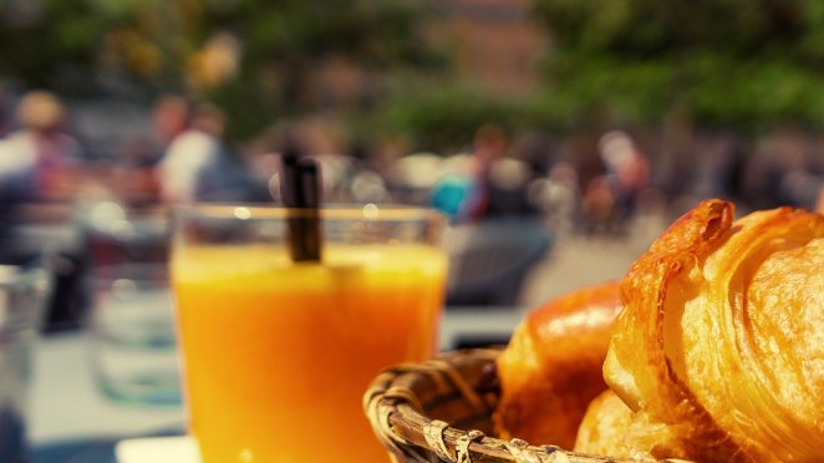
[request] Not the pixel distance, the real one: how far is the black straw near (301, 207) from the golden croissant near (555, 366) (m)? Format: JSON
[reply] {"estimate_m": 0.107}
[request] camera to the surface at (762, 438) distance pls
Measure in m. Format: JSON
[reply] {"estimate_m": 0.350}
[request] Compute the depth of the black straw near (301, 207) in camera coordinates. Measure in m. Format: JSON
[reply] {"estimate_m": 0.458}
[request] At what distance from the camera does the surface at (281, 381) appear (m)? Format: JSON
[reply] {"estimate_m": 0.450}
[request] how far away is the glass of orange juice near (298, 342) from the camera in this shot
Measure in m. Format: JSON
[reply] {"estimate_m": 0.449}
